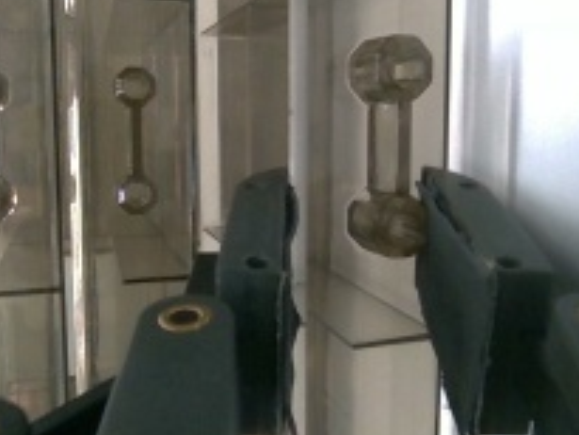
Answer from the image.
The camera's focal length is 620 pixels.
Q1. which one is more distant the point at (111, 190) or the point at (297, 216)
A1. The point at (111, 190) is deeper.

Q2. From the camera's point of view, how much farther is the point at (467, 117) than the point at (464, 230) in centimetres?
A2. Roughly 2.1 cm.

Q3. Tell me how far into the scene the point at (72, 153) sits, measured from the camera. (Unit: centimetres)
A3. Roughly 14.6 cm from the viewpoint.

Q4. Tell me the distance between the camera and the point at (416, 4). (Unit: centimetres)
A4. The depth is 9.9 cm.

